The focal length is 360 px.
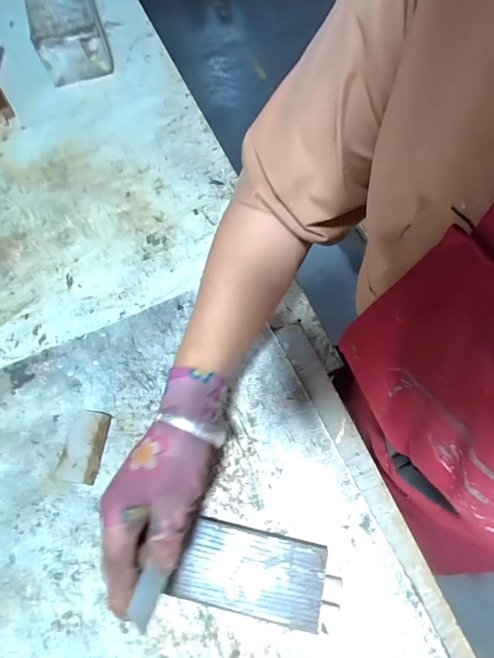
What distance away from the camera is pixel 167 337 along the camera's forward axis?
1.411 ft

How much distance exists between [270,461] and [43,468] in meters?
0.232

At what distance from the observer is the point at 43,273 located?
1.673ft

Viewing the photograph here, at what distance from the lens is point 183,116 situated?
0.638 metres

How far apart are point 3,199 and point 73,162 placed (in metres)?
0.117

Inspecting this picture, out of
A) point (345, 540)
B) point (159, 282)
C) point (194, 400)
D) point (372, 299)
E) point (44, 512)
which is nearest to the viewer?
point (372, 299)

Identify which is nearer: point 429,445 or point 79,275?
point 429,445

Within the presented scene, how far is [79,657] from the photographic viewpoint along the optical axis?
295 mm

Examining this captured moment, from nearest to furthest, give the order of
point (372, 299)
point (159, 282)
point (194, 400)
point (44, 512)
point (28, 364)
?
point (372, 299)
point (194, 400)
point (44, 512)
point (28, 364)
point (159, 282)

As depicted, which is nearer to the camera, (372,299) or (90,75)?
(372,299)

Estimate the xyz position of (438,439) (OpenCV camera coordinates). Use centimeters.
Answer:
(10.6, 6.1, 18.9)

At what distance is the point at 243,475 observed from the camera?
35.3 cm

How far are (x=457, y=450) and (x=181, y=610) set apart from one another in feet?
0.927

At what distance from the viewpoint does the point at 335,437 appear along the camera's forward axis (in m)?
0.368

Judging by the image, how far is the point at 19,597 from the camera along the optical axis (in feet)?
1.053

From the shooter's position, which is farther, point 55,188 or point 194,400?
point 55,188

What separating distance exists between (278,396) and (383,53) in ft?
0.953

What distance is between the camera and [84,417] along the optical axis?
37.8 centimetres

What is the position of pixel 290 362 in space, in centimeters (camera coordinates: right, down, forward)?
(5.0, 3.9, 40.4)

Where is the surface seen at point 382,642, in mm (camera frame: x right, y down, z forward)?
(117, 270, 283)

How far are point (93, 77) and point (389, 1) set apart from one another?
680mm

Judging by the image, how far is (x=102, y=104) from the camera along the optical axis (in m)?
0.683

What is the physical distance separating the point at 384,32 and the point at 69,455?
0.396 metres
